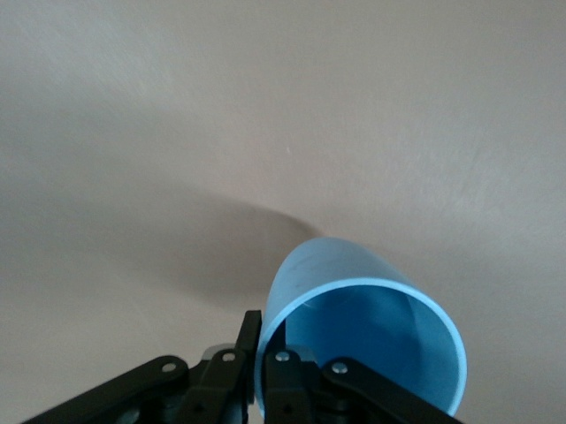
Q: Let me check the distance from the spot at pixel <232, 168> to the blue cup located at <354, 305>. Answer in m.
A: 0.120 m
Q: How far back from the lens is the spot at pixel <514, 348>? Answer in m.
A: 0.267 m
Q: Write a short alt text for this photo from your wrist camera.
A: A black gripper holds a light blue cup by its rim above a plain pale surface.
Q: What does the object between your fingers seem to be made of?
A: Plastic, by the look of it
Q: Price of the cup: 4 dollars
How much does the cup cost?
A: 4 dollars
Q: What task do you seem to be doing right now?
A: Gripping a cup by its rim
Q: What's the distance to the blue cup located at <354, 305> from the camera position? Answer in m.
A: 0.212 m
